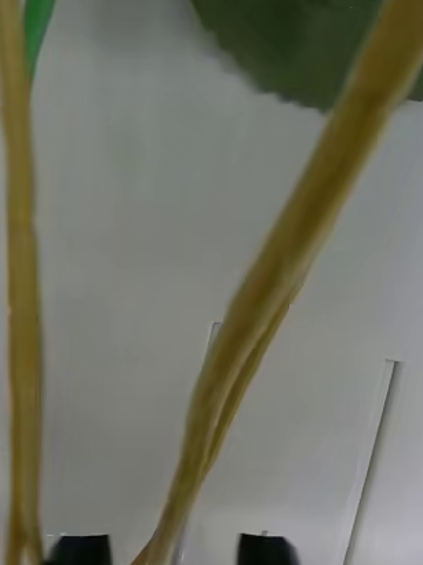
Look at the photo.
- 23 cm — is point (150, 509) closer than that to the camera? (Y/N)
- Y.
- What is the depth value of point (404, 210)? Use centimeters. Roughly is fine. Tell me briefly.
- The estimated depth of point (404, 210) from the camera is 15 cm.
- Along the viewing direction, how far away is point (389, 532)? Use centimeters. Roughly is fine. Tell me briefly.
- From the viewpoint of this photo, point (389, 532) is 15 cm away.
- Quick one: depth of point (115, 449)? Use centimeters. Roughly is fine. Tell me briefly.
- Relative to the camera, point (115, 449) sits at a depth of 13 cm.
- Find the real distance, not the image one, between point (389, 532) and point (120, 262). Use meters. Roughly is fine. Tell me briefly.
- Between point (389, 532) and point (120, 262), the distance is 0.11 m.
